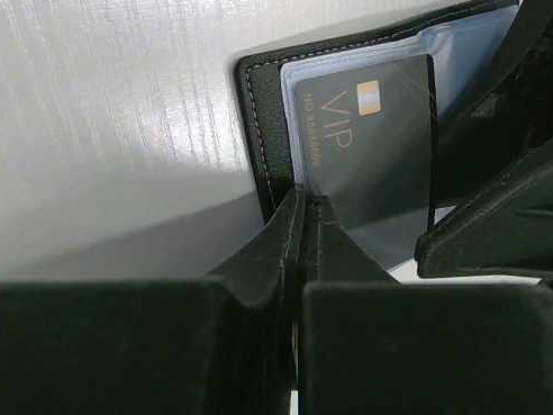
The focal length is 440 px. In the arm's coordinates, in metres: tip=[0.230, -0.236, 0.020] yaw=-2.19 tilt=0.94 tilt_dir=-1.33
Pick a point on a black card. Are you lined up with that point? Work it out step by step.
Black card: at (370, 140)
Where the gripper would land if it went straight down: (300, 200)
Offset right in the picture: about 0.021 m
Offset up in the picture: about 0.021 m
Picture right, in the arm's axes = (cos(yaw), sin(yaw)) = (cos(-2.19), sin(-2.19)) = (-0.580, -0.814)
Picture up, in the arm's axes = (-sin(yaw), cos(yaw)) = (0.814, -0.580)
Move = offset right * picture right + offset up * picture up = 0.021 * (-0.580, -0.814) + 0.021 * (0.814, -0.580) = (0.005, -0.029) m
Target = tip + move = (0.230, -0.236) + (0.005, -0.029) = (0.235, -0.265) m
Length of the move = sqrt(0.005^2 + (-0.029)^2) = 0.029 m
Lined up (within 0.02 m)? 0.029 >= 0.02, so no
